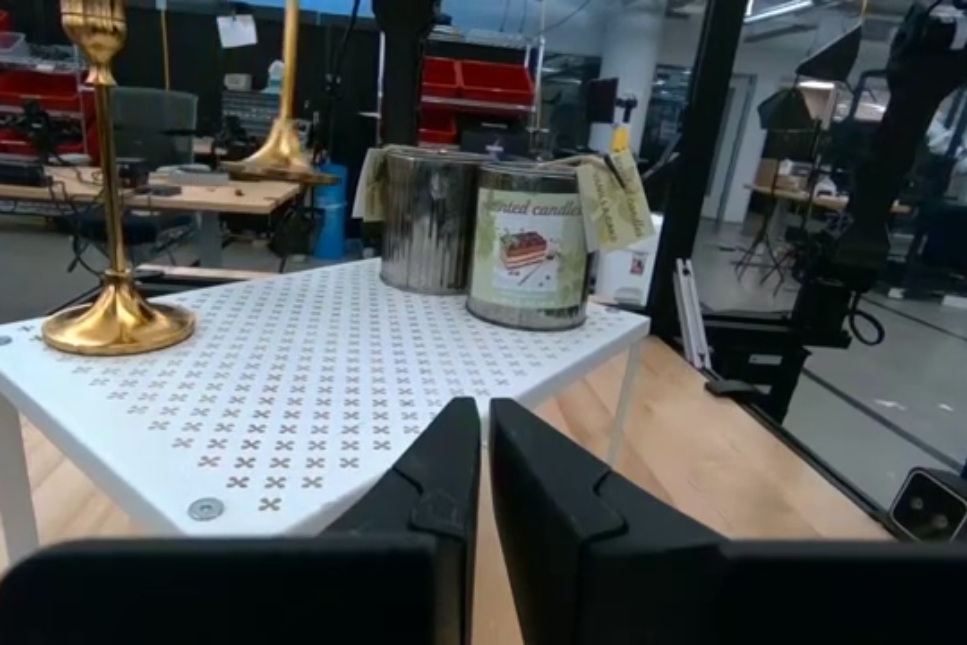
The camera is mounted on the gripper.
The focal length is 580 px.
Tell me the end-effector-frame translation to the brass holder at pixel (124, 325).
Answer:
Left 6.1 in, then down 1.4 in, then forward 6.1 in.
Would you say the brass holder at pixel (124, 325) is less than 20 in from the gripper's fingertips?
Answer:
Yes.
